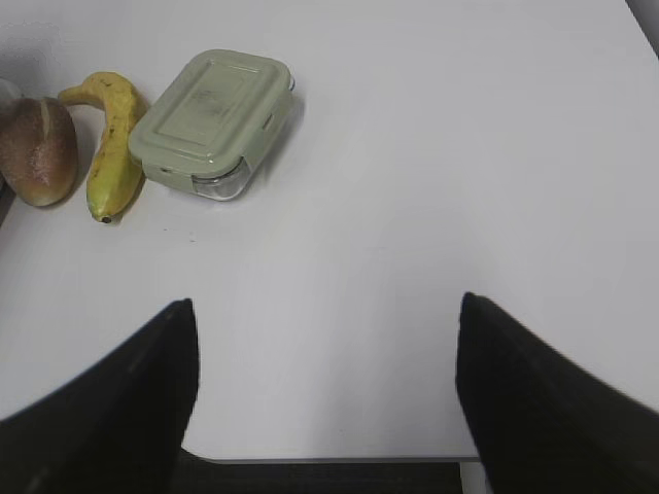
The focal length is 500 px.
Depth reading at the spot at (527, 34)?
Roughly 54.1 centimetres.

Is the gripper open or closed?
It's open

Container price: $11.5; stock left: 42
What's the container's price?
$11.5

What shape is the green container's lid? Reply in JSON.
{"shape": "rounded rectangle"}

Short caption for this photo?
Banana and green container on a white table

